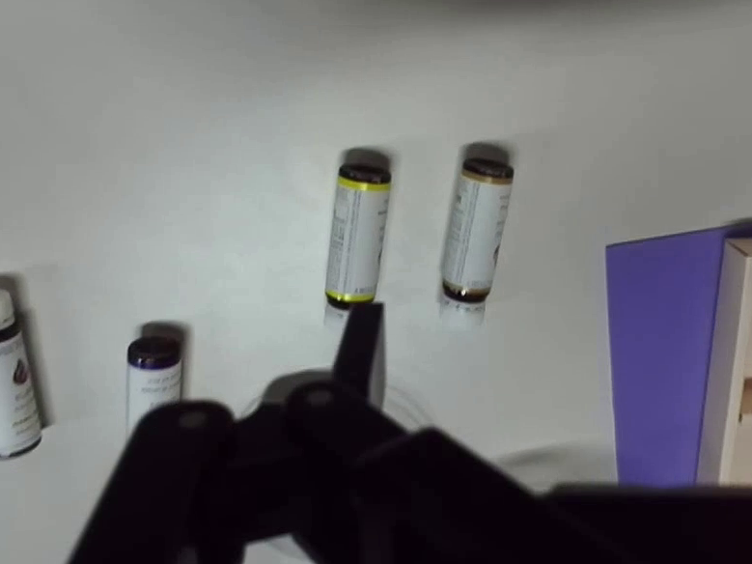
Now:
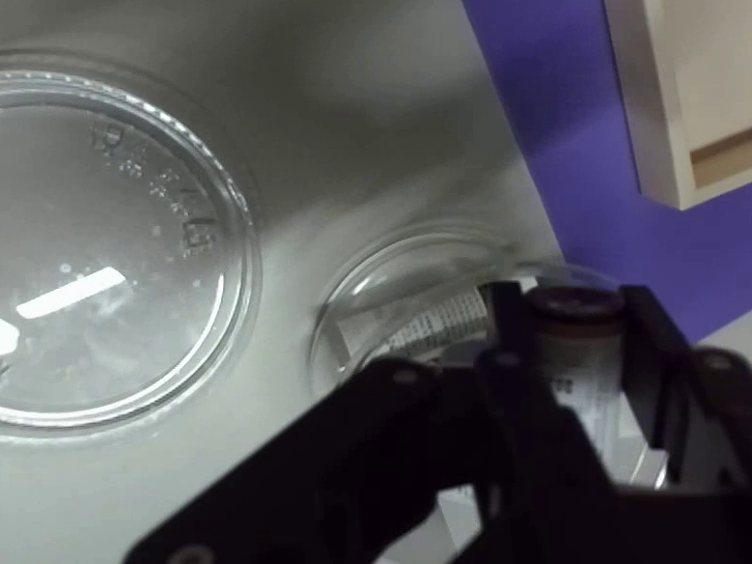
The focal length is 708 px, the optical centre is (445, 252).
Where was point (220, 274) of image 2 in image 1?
hidden
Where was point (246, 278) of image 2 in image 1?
hidden
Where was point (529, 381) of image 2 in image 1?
on the gripper
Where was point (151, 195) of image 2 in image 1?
hidden
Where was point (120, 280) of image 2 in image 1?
hidden
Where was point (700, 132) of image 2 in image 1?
hidden
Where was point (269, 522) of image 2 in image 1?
on the gripper
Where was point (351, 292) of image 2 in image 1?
hidden
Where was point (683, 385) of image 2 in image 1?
on the gripper
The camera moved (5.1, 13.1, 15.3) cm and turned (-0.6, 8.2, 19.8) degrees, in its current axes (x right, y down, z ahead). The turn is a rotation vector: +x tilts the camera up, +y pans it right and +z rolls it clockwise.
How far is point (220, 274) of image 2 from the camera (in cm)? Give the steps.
In image 1: hidden, so can't triangulate
Estimated depth ≈ 23.8 cm
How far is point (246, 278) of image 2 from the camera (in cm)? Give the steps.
In image 1: hidden, so can't triangulate
Estimated depth ≈ 24.1 cm
